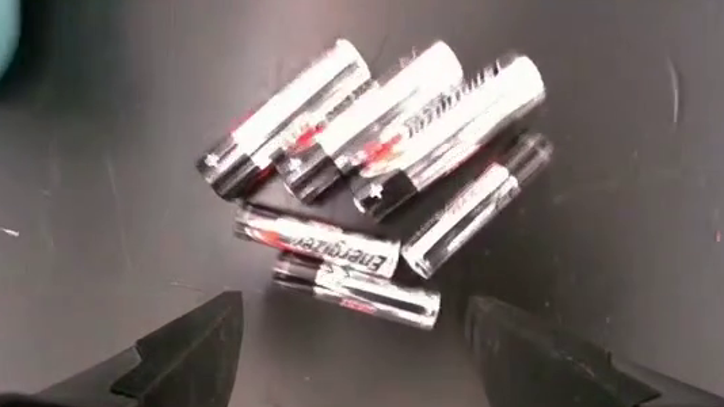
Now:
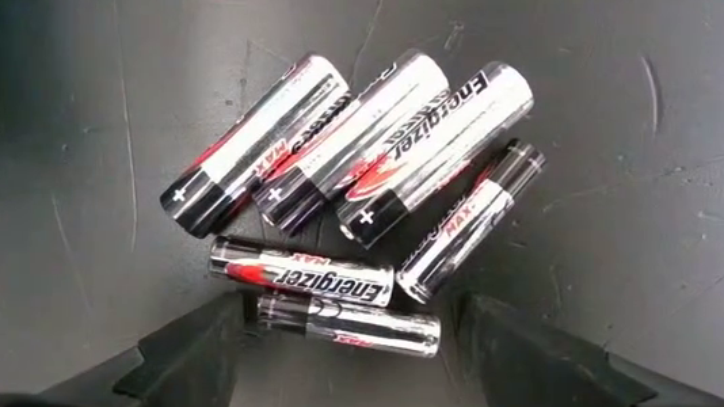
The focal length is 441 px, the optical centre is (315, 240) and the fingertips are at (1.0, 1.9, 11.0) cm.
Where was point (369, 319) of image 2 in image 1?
[374, 288]
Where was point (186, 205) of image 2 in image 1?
[219, 171]
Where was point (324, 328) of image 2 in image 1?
[331, 292]
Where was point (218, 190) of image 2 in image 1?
[248, 160]
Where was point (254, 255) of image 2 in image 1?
[273, 220]
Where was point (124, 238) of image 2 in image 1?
[166, 196]
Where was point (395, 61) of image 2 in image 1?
[414, 50]
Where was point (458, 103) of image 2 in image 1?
[471, 92]
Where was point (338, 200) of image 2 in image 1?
[353, 175]
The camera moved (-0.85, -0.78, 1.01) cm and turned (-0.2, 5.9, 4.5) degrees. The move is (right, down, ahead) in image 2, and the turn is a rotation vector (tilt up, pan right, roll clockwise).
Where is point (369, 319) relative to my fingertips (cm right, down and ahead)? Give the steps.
Same point in image 1: (374, 288)
Lens distortion: small
Corrected for the turn = (374, 288) rotated by (0.2, -5.9, -4.5) degrees = (332, 283)
Shift in x = 332 - 369 = -37 px
Pixels from centre = 332 - 315 = 17 px
Depth = (focal length × move right - pixels from centre × move ahead) / shift = (441 × (-0.85) - 17 × 1.01) / (-37) = (-374.85 - 17.17) / (-37) = -392.02 / (-37) = 10.6 cm
Right of the camera = (x - centre x) × depth / focal length = (369 - 315) × 10.6 / 441 = 1.3 cm
Down from the camera = (y - centre y) × depth / focal length = (319 - 240) × 10.6 / 441 = 1.9 cm
From the fingertips = (right, down, depth) - fingertips = (1.3, 1.9, 10.6) - (1.0, 1.9, 11.0) = (0.3, 0.0, -0.4) cm
Between the fingers? yes
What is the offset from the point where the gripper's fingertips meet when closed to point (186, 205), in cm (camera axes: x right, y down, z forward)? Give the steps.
Same point in image 1: (219, 171)
Lens distortion: small
Corrected for the turn = (219, 171) rotated by (0.2, -5.9, -4.5) degrees = (165, 177)
Shift in y = 177 - 205 = -28 px
Pixels from centre = 177 - 240 = -63 px
Depth = (focal length × move down - pixels from centre × move ahead) / shift = (441 × (-0.78) - (-63) × 1.01) / (-28) = (-343.98 - (-63.63)) / (-28) = -280.35 / (-28) = 10.0 cm
Right of the camera = (x - centre x) × depth / focal length = (186 - 315) × 10.0 / 441 = -2.9 cm
Down from the camera = (y - centre y) × depth / focal length = (205 - 240) × 10.0 / 441 = -0.8 cm
From the fingertips = (right, down, depth) - fingertips = (-2.9, -0.8, 10.0) - (1.0, 1.9, 11.0) = (-3.9, -2.7, -1.0) cm
Between the fingers? no
